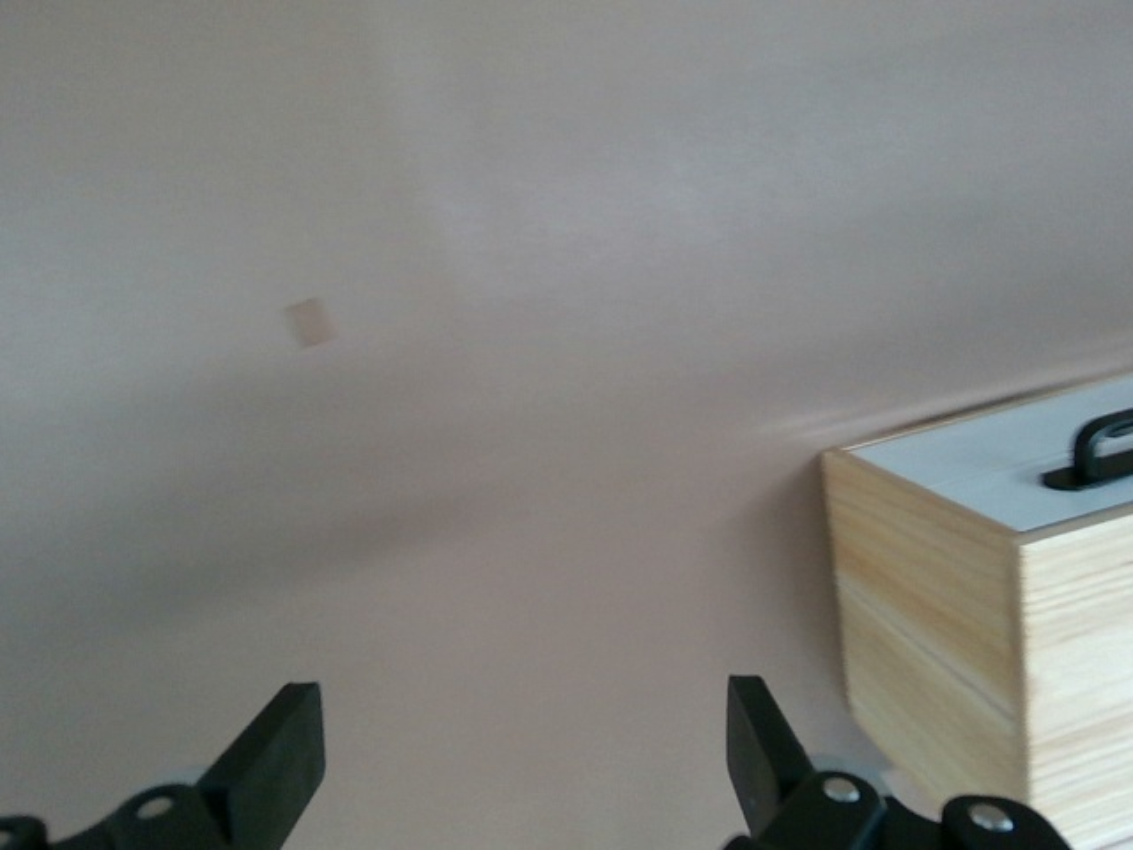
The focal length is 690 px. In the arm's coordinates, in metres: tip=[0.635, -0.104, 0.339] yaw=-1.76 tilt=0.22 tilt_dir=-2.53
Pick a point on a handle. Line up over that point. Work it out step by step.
Handle: at (1091, 454)
Going straight down, the gripper lands at: (480, 408)
Offset right in the picture ~ 0.357 m
Offset up in the picture ~ -0.017 m
Picture right, in the arm's axes = (cos(yaw), sin(yaw)) = (cos(-1.76), sin(-1.76)) = (-0.188, -0.982)
Picture up, in the arm's axes = (-sin(yaw), cos(yaw)) = (0.982, -0.188)
Move = offset right * picture right + offset up * picture up = 0.357 * (-0.188, -0.982) + (-0.017) * (0.982, -0.188) = (-0.084, -0.347) m
New position = tip + move = (0.635, -0.104) + (-0.084, -0.347) = (0.551, -0.451) m
Distance to move = sqrt((-0.084)**2 + (-0.347)**2) = 0.357 m
Lined up to begin with (within 0.02 m)? 0.357 >= 0.02, so no
